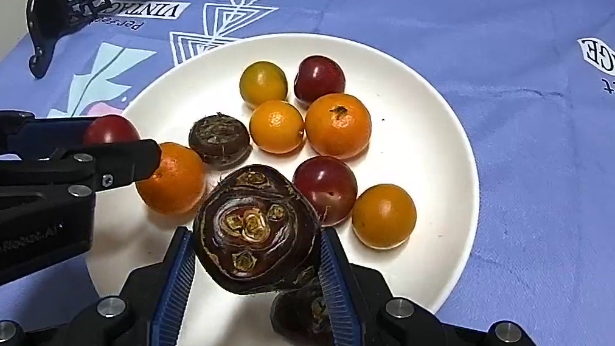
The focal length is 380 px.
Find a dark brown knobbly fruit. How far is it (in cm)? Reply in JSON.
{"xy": [256, 228], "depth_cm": 11.1}
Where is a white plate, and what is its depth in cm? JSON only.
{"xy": [418, 149], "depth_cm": 23.6}
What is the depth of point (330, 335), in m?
0.165
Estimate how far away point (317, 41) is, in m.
0.289
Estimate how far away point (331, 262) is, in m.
0.098
